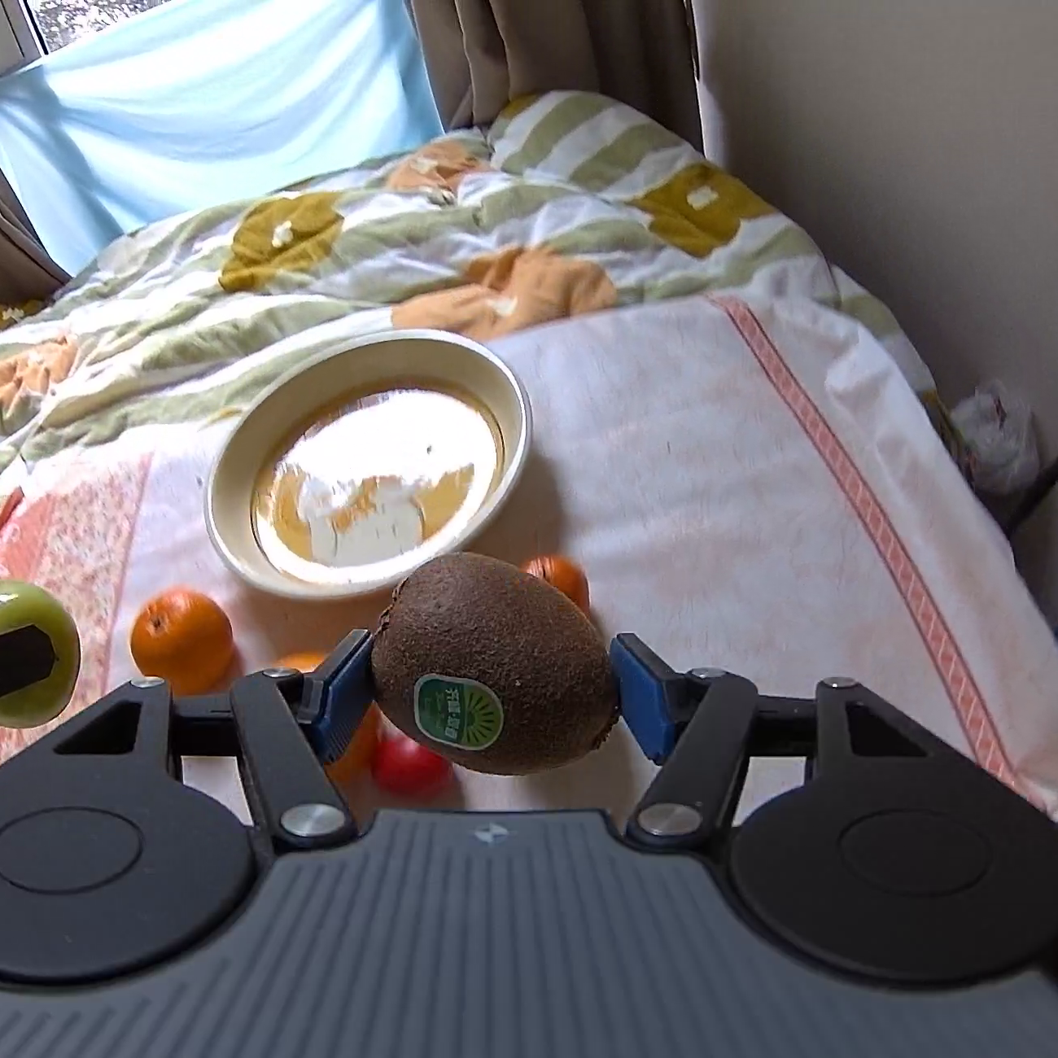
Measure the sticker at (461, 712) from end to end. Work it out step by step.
True size ≈ 1.8 cm
Edges: (414, 701), (502, 723)
Size in pixels = √((502 - 414)² + (723 - 701)²) = 91 px
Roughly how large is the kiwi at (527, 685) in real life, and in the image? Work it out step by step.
True size ≈ 5.4 cm
Edges: (384, 614), (610, 727)
Size in pixels = √((610 - 384)² + (727 - 614)²) = 253 px
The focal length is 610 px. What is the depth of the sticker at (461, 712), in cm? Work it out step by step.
Depth = focal length · true size / size in pixels = 610 · 1.8 / 91 = 12.1 cm
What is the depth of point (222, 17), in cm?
99.4
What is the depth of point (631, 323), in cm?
41.1
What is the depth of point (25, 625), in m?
0.154
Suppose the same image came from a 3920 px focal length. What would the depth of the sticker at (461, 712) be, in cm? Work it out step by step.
Depth = focal length · true size / size in pixels = 3920 · 1.8 / 91 = 77.5 cm
